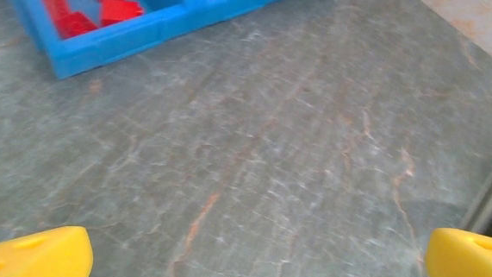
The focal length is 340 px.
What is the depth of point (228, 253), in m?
0.29
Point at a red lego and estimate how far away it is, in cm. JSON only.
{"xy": [115, 11], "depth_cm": 36.3}
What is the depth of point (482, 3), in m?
0.59
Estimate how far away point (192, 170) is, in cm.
32.5
